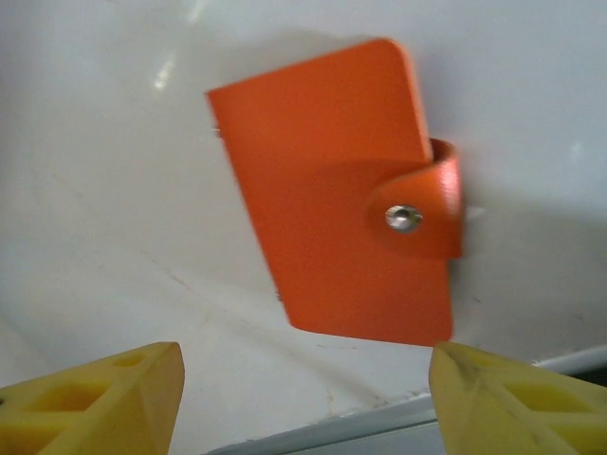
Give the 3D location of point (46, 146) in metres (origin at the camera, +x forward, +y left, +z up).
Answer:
(0.197, 0.136, 0.043)

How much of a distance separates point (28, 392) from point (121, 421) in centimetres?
1.9

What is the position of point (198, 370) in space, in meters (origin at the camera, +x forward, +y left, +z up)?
(0.250, 0.069, -0.096)

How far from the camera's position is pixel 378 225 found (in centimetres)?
11.7

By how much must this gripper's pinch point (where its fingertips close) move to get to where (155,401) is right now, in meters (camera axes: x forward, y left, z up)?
(-0.017, 0.032, -0.002)

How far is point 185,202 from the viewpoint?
175mm

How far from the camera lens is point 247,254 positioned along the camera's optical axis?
0.175 meters

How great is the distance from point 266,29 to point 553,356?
153 millimetres

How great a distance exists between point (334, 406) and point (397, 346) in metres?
0.067

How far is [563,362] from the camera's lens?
5.31 inches

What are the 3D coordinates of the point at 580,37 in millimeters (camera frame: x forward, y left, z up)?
(90, -68, 46)

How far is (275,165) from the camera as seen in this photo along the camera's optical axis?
0.124m

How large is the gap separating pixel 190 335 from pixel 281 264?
117 millimetres

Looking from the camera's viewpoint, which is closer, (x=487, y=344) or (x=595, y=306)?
(x=595, y=306)

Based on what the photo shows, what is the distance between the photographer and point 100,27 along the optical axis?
14.6 centimetres

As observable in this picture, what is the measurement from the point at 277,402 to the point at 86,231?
0.509ft

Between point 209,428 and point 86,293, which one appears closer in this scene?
point 86,293

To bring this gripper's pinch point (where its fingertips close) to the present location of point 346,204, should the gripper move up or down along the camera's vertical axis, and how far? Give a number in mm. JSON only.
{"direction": "up", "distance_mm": 41}

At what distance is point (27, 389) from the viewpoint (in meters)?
0.068

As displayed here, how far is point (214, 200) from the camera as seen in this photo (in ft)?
0.546

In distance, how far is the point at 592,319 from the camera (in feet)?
0.403

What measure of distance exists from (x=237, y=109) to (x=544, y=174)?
0.314 feet

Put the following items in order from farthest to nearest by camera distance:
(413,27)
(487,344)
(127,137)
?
(127,137) > (487,344) > (413,27)

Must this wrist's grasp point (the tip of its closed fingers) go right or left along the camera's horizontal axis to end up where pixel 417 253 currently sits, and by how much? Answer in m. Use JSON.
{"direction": "right", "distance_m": 0.035}

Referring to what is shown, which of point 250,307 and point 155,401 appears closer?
point 155,401

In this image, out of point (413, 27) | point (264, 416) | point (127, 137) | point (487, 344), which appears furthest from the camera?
point (264, 416)

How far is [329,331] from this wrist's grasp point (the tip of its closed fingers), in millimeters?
59
